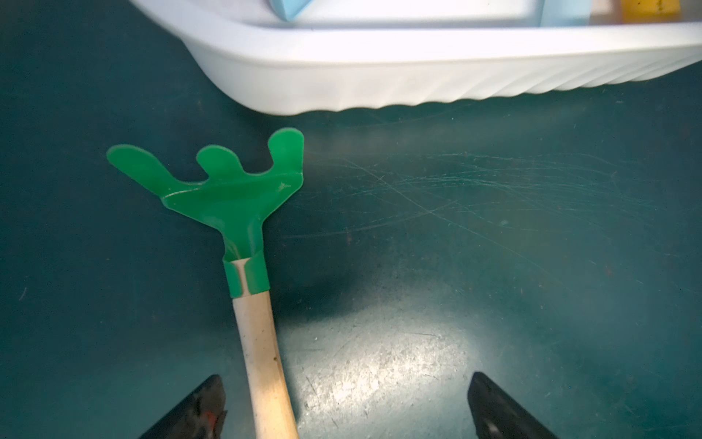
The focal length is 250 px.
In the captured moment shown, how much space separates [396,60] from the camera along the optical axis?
0.091 m

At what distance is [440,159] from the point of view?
156 mm

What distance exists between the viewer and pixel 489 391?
0.080m

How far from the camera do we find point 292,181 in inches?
5.27

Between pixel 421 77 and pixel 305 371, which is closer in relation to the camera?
pixel 421 77

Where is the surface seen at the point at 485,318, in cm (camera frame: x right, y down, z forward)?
(9.2, 5.6, 16.4)

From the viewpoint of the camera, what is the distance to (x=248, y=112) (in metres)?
0.133

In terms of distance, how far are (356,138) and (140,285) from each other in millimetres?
135

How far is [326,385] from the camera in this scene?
143 millimetres

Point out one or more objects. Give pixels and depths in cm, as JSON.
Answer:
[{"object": "green rake", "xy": [228, 190], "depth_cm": 12.7}]

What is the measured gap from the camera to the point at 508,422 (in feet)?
0.227

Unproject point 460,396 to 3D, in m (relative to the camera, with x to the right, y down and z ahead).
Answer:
(0.074, 0.102, 0.160)

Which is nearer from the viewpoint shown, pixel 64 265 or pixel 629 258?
pixel 64 265

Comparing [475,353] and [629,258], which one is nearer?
[475,353]

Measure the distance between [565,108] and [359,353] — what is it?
0.695 ft

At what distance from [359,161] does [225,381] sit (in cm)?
13.6

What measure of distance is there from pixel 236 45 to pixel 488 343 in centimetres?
20.1

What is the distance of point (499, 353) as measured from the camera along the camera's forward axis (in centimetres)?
16.6
